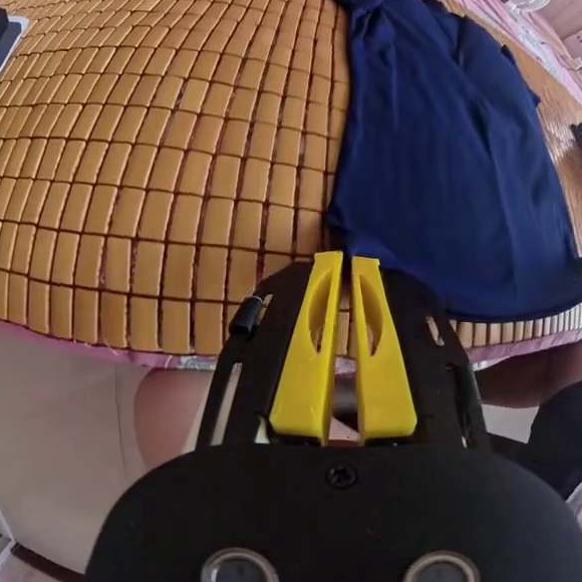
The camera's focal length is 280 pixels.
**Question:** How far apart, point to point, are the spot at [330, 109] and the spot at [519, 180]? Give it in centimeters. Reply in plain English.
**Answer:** The spot at [330, 109] and the spot at [519, 180] are 27.7 cm apart.

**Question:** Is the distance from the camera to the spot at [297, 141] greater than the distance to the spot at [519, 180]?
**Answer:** no

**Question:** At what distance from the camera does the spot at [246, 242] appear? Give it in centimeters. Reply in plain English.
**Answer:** The depth of the spot at [246, 242] is 19.8 cm.

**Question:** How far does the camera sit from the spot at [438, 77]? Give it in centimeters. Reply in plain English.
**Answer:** The distance from the camera to the spot at [438, 77] is 26.0 cm.

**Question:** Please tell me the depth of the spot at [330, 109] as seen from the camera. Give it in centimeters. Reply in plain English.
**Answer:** The estimated depth of the spot at [330, 109] from the camera is 22.7 cm.

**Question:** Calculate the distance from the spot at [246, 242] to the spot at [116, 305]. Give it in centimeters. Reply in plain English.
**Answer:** The vector from the spot at [246, 242] to the spot at [116, 305] has a length of 10.1 cm.

